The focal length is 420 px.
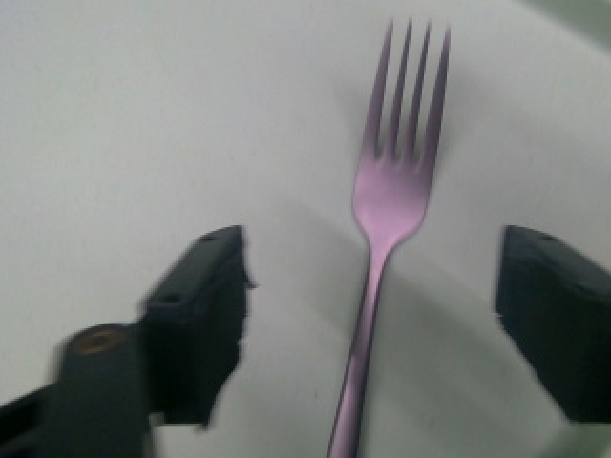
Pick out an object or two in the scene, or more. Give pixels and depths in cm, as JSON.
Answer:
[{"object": "metal fork", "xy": [390, 191], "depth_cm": 13.3}]

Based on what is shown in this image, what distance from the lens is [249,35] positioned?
148mm

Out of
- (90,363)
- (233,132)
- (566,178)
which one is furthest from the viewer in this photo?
(233,132)

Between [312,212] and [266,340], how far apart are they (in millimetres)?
44

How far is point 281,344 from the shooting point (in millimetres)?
136

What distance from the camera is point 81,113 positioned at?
158 mm

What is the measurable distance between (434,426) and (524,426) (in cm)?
2.6

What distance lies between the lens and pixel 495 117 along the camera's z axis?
0.128 metres

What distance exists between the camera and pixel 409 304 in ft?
0.423

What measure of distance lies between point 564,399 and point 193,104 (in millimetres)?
138

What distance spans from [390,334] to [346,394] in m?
0.023

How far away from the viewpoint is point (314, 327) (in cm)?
13.4

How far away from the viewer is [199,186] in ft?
0.480

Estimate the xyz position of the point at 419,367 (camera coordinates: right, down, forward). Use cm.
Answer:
(3.5, 4.3, 12.7)

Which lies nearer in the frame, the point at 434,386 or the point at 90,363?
the point at 90,363

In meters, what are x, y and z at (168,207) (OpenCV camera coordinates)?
(-0.047, -0.008, 0.148)

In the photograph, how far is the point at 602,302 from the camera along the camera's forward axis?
0.061 meters

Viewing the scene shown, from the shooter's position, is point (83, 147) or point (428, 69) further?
point (83, 147)
